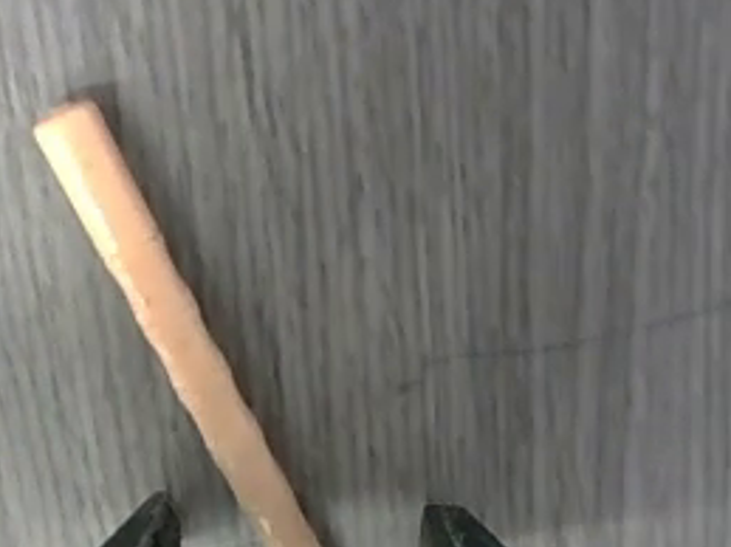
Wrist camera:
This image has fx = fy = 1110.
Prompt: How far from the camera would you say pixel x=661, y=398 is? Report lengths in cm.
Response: ~14.6 cm

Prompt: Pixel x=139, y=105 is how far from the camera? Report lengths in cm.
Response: ~13.3 cm

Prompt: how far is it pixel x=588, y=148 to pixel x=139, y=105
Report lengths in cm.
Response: ~5.4 cm

